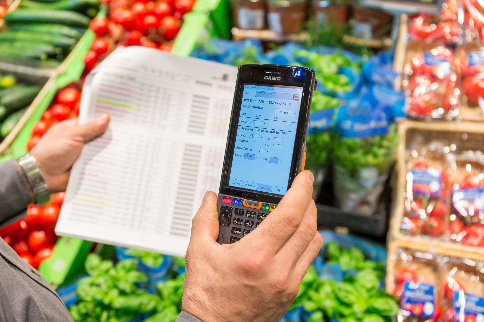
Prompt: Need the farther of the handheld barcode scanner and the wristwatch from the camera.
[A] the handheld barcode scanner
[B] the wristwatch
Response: B

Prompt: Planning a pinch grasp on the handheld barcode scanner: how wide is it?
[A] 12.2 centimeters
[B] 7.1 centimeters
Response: B

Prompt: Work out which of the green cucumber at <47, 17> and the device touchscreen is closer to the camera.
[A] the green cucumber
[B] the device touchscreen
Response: B

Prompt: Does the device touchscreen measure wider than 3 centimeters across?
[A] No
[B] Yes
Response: B

